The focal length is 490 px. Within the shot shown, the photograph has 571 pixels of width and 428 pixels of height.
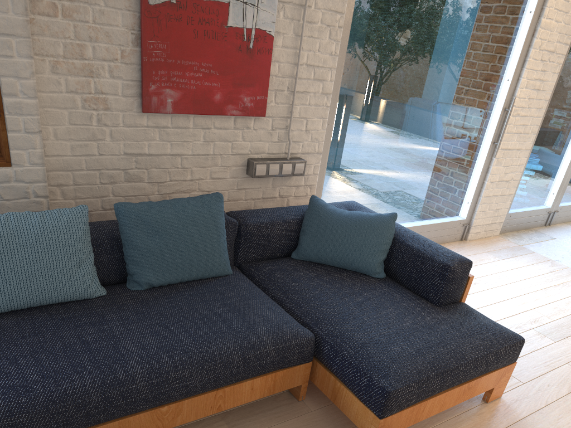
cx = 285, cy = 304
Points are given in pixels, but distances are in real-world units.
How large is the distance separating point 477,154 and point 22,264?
3.90 m

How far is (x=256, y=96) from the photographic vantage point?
2.80 m

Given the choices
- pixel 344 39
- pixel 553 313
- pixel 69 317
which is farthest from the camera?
pixel 553 313

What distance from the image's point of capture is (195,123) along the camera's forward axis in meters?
2.71

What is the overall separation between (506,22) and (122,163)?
3223mm

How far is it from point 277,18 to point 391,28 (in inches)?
38.5

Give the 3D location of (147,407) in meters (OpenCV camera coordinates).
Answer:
(-0.52, 0.39, 1.84)

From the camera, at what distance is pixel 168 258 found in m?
2.30

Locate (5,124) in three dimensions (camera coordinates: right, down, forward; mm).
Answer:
(-1193, -768, 2073)

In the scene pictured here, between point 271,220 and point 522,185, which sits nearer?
point 271,220

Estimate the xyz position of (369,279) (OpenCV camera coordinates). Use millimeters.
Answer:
(472, -141, 2737)

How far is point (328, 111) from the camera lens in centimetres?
316

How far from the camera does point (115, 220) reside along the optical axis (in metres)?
2.39

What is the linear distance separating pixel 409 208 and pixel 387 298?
194cm

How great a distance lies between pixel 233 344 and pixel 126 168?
49.0 inches

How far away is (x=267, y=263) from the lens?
9.09 feet

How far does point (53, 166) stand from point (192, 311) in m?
1.05

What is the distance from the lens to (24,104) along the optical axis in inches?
81.6

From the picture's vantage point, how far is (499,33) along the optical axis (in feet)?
12.6

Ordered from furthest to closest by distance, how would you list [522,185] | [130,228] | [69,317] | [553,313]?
[522,185] > [553,313] > [130,228] > [69,317]

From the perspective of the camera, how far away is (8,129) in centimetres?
208

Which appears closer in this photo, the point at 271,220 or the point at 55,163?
the point at 55,163

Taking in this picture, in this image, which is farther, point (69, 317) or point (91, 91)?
point (91, 91)
